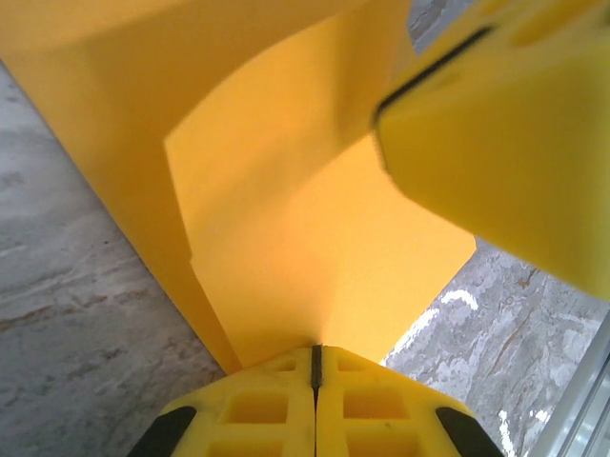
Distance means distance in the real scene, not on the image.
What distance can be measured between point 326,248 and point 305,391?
0.121 ft

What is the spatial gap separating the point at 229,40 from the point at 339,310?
0.069m

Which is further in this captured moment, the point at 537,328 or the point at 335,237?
the point at 537,328

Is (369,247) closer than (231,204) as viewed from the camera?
No

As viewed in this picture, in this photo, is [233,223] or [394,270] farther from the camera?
[394,270]

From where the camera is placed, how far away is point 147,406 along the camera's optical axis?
0.240 ft

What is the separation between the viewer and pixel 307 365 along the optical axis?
0.258 ft

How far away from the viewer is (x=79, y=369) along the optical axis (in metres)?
0.066

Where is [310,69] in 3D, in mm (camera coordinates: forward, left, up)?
(86, 0, 37)

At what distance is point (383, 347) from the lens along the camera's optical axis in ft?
0.363

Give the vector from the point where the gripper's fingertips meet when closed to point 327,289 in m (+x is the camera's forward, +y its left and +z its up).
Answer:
(0.003, -0.003, 0.019)

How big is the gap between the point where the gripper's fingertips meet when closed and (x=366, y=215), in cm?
4.2

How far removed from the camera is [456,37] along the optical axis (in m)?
0.060

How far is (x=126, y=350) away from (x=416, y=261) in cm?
8.3

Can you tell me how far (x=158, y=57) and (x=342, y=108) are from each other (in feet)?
0.144

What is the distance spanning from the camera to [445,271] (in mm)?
126

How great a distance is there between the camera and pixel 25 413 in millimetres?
62

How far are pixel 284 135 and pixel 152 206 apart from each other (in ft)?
0.107

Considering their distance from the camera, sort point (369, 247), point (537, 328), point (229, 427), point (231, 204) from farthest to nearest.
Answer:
point (537, 328)
point (369, 247)
point (231, 204)
point (229, 427)

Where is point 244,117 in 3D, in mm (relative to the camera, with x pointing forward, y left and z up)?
(78, 14, 23)

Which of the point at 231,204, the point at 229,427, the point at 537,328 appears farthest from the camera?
the point at 537,328

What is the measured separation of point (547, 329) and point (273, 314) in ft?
0.516

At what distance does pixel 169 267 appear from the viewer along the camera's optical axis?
73mm

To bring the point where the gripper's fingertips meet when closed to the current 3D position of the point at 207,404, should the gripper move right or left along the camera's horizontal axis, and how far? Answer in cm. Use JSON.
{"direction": "left", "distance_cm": 1.9}

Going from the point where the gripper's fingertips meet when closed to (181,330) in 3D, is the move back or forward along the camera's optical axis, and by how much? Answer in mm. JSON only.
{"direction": "back", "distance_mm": 17}

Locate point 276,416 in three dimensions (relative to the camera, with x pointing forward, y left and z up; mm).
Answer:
(71, 6, -36)

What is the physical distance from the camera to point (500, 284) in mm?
150
